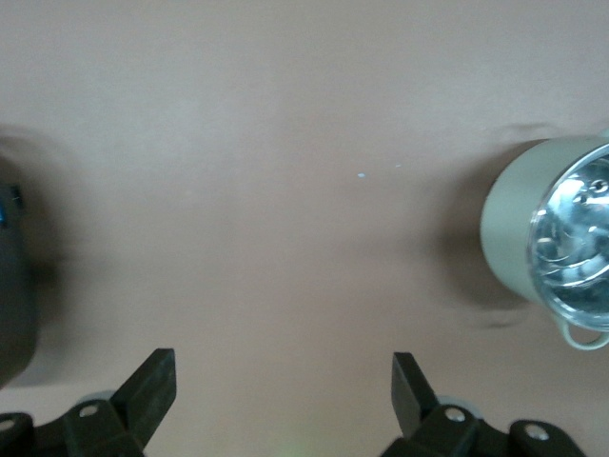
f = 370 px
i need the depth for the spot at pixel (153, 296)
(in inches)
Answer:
around 22.7 in
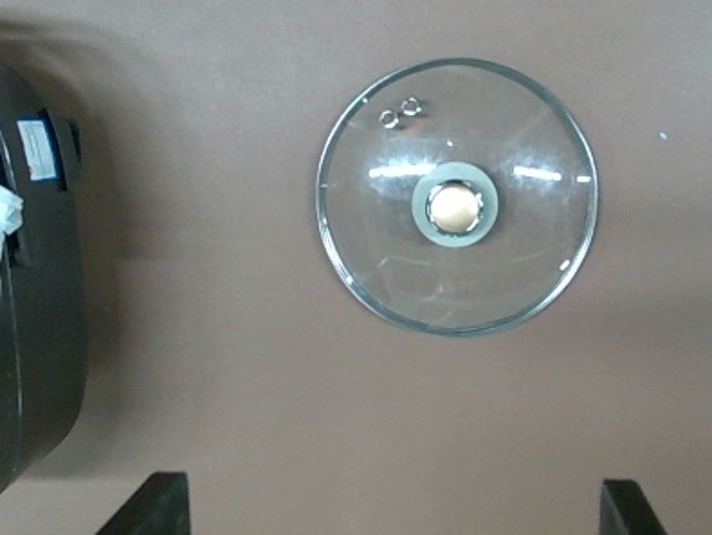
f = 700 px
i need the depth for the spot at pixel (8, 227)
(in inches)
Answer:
around 19.6 in
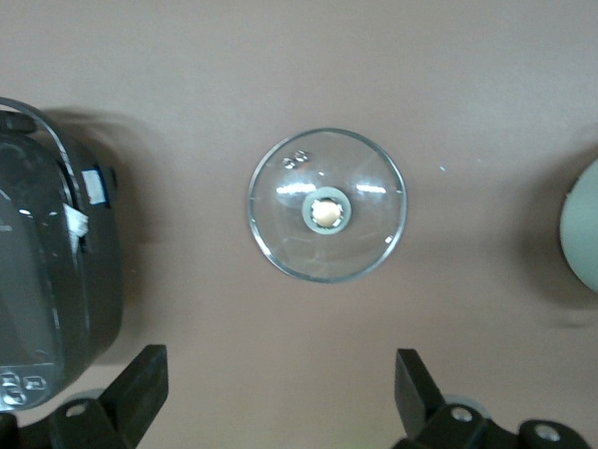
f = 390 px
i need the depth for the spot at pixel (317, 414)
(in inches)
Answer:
around 26.3 in
